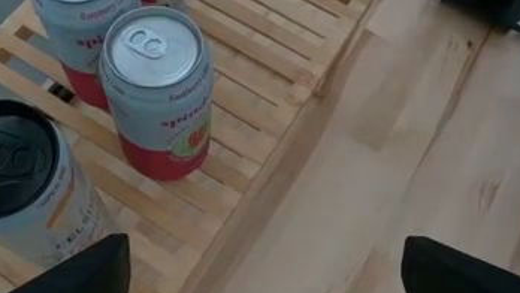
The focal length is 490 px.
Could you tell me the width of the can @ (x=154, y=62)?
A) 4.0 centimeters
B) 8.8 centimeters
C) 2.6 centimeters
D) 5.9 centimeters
D)
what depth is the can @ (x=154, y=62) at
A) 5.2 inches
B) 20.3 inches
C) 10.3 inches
C)
